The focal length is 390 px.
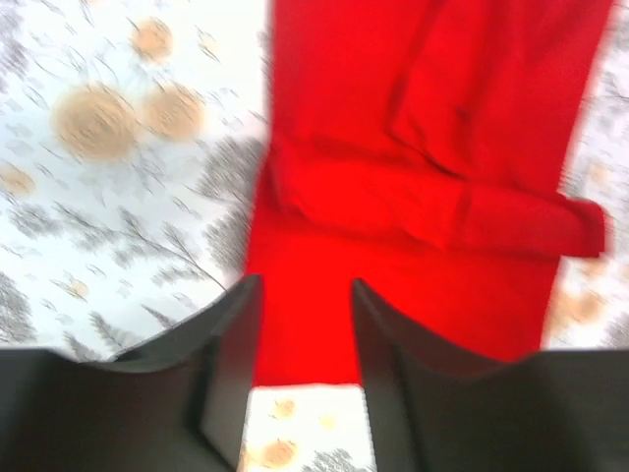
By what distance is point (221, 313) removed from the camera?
103 millimetres

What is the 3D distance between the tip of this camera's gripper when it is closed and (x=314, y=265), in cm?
10.1

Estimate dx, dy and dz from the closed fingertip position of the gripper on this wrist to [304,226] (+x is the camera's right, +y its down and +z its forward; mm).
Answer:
(0, -26, 90)

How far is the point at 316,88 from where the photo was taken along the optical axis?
0.737ft

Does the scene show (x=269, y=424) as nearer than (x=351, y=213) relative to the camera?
No

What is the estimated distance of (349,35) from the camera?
223 mm

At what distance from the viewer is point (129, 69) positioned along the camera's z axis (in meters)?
0.204

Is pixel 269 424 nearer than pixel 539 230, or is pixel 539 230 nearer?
pixel 539 230

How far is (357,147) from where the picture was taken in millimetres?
236

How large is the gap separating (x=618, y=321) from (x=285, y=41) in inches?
14.84

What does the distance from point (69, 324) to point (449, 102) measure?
0.273 meters

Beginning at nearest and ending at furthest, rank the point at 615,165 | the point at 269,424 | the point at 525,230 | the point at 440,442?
the point at 440,442 < the point at 525,230 < the point at 269,424 < the point at 615,165

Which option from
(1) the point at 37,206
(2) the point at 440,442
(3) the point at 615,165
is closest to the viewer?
(2) the point at 440,442

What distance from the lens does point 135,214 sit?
0.222 metres

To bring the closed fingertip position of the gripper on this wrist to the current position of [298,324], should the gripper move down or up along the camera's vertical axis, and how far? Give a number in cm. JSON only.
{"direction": "down", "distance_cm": 3.9}

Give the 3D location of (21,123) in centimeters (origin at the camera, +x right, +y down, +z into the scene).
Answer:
(-14.8, -6.0, 19.7)

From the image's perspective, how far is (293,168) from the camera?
205 millimetres

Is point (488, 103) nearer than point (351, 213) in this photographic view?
No

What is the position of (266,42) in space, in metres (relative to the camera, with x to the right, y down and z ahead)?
(-0.023, -0.113, 0.219)

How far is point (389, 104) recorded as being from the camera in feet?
0.781

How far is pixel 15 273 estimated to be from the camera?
21.3cm

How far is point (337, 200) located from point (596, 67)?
0.226 meters

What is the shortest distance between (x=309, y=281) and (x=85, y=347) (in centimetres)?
14.3

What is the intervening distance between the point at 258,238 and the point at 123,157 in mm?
89

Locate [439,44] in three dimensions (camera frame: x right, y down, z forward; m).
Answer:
(0.083, -0.121, 0.238)

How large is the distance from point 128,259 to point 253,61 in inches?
5.36

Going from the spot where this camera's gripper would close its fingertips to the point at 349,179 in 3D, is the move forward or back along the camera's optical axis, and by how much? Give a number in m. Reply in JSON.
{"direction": "forward", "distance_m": 0.063}
